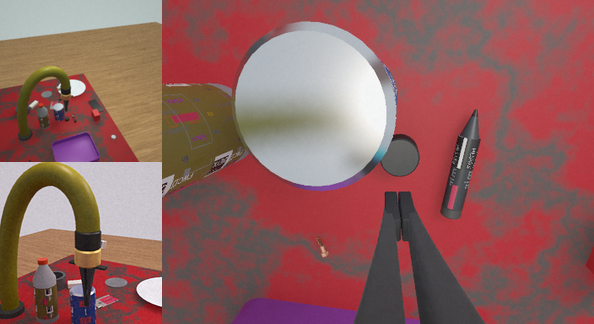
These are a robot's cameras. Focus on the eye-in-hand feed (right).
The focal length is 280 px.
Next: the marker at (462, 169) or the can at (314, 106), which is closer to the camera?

The nearer one is the can.

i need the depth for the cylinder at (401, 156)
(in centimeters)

Its depth is about 21.5 cm.

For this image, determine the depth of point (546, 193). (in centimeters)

Around 23.6 cm.

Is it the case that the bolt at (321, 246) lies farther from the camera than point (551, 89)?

Yes.

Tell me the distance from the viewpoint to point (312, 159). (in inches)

I'd say 4.9 in.

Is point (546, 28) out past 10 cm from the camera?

Yes.

